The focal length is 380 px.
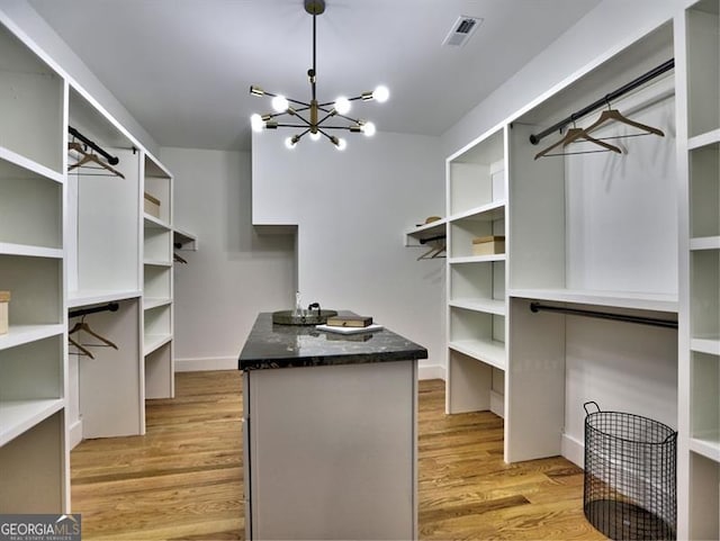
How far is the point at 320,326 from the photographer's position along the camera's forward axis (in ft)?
6.40

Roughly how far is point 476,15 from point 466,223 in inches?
55.2

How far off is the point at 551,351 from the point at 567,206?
89cm

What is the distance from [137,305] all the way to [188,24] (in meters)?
1.85

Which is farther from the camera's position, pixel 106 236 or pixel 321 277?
pixel 321 277

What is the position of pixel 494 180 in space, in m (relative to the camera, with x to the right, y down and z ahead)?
(1.11, -0.74, 3.16)

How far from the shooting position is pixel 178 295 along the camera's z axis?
14.4 feet

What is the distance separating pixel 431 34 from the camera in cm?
235

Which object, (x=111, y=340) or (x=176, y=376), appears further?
(x=176, y=376)

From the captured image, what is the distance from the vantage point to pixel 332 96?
3158 mm

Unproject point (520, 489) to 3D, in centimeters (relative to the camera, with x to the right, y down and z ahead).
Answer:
(84, 115, 201)

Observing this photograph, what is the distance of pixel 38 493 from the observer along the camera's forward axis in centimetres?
158

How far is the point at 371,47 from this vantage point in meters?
2.49

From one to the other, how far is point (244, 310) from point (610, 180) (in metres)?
3.81

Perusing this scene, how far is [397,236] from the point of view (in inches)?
160

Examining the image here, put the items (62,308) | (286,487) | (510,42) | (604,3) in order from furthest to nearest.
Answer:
(510,42)
(604,3)
(62,308)
(286,487)

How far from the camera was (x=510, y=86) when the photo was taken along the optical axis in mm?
2912

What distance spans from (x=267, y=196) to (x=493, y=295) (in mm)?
2332

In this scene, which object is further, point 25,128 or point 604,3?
point 604,3

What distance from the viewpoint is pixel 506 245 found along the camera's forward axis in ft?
7.43

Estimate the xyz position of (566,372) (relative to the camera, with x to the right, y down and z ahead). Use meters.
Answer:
(1.28, 0.63, 2.36)

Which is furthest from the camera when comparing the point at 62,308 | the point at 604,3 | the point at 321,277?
the point at 321,277

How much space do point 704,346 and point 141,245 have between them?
10.1 ft
